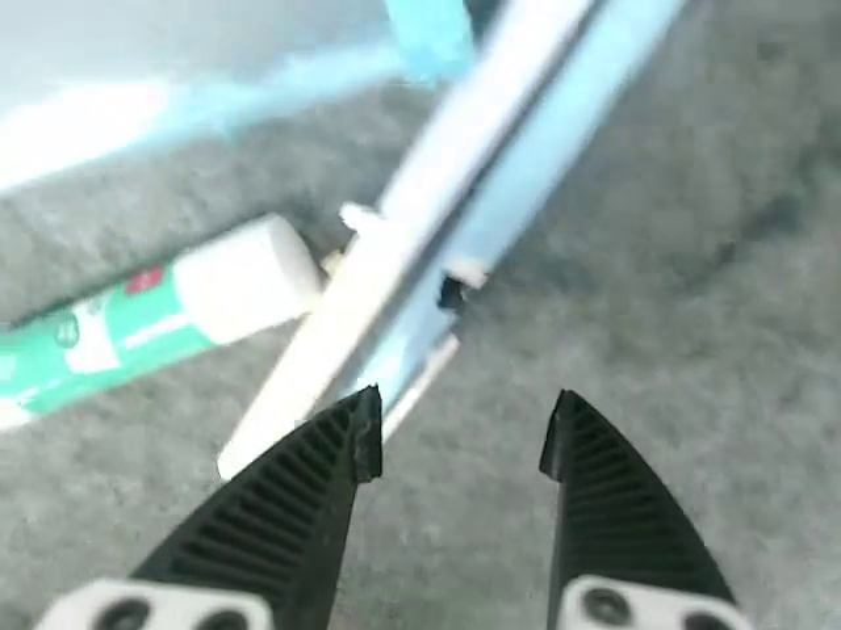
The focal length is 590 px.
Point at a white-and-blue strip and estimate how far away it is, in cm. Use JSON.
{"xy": [394, 261], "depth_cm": 11.9}
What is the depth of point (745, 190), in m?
0.122
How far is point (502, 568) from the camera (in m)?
0.173
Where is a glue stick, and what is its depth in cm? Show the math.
Position in the image: (145, 323)
Edge pixels: (131, 274), (167, 365)
Size in pixels = sqrt((167 - 131)^2 + (365 - 274)^2) = 98 px
True size ≈ 2.1 cm
Depth = focal length * true size / size in pixels = 590 * 2.1 / 98 = 12.6 cm
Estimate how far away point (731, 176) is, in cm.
12.1
